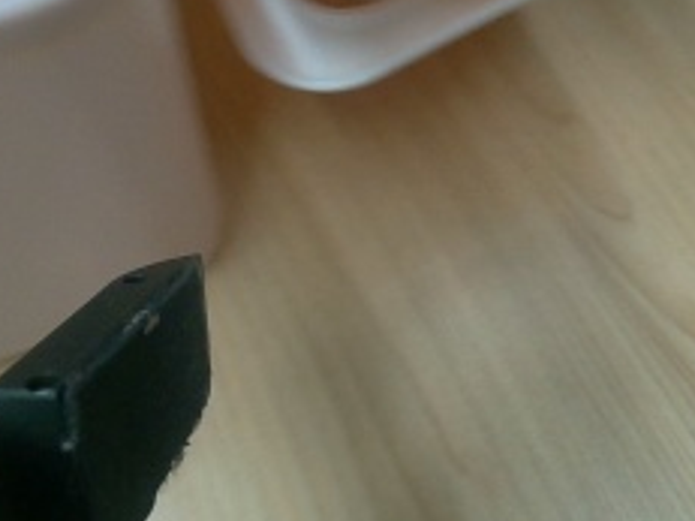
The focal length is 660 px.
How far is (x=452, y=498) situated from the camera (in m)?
0.187

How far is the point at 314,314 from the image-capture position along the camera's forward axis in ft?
0.669

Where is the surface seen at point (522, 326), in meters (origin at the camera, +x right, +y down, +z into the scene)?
(0.056, 0.021, 0.206)

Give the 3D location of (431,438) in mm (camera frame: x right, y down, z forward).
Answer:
(25, 53, 193)

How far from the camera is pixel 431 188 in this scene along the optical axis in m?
0.221

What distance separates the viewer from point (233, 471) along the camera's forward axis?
0.187m

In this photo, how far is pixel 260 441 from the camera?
0.190 meters

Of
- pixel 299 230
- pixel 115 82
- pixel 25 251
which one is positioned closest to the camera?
pixel 115 82

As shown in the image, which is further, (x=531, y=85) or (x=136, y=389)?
(x=531, y=85)

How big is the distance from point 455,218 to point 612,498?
0.100m

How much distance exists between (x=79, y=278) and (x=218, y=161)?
0.210 feet

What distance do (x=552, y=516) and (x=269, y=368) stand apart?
0.308 feet

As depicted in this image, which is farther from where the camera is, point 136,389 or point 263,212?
point 263,212

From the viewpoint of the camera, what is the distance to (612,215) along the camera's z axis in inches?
8.75

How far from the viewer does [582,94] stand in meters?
0.239

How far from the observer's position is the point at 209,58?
23.4 cm

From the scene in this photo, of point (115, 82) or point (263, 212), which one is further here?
point (263, 212)

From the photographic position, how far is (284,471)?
187mm

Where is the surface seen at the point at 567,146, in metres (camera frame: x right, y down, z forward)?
(0.080, -0.041, 0.231)

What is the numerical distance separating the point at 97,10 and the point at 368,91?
12.7 cm

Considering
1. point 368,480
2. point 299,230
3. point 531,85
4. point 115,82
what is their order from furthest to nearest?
point 531,85 > point 299,230 > point 368,480 > point 115,82

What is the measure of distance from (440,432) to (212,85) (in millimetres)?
139

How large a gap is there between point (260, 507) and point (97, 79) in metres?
0.119
